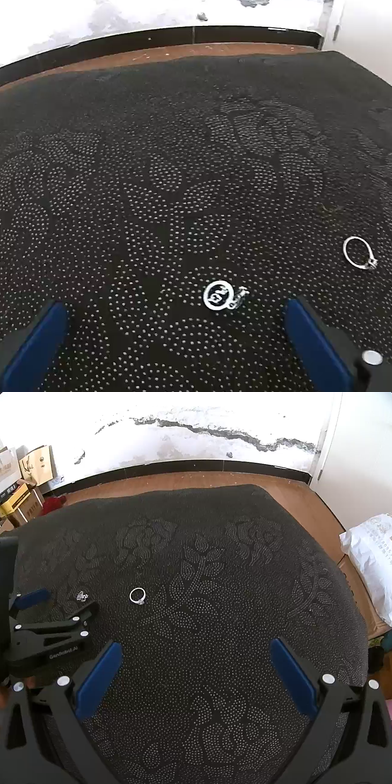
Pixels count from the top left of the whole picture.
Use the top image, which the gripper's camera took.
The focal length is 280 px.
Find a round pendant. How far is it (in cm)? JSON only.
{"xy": [219, 296], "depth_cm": 11.6}
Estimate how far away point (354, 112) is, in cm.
19.7
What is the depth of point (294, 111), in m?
0.191
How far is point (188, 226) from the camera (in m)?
0.135
